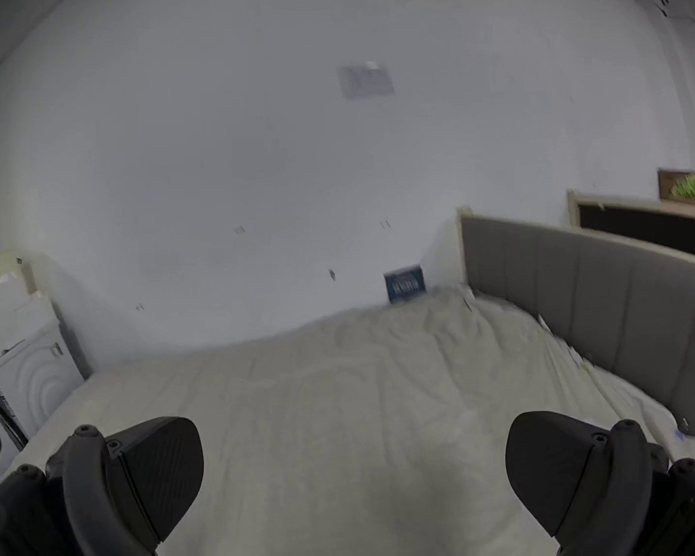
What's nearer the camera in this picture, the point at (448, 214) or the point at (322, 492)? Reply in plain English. Between the point at (448, 214) and the point at (322, 492), the one that comes first in depth is the point at (322, 492).
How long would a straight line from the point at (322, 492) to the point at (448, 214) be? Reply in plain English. The point at (322, 492) and the point at (448, 214) sit about 117.8 cm from each other.
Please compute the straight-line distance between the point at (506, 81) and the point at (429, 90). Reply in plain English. The point at (506, 81) and the point at (429, 90) are 49.3 cm apart.
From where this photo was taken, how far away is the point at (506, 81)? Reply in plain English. From the viewpoint of this photo, the point at (506, 81) is 106.6 cm away.
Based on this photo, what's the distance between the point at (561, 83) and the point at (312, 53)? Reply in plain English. The point at (312, 53) lies at a distance from the point at (561, 83) of about 148.1 cm.
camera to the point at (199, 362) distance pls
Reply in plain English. The range from the camera to the point at (199, 362) is 105.0 cm.
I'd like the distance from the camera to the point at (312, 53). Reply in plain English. The camera sees the point at (312, 53) at a depth of 95.7 cm.
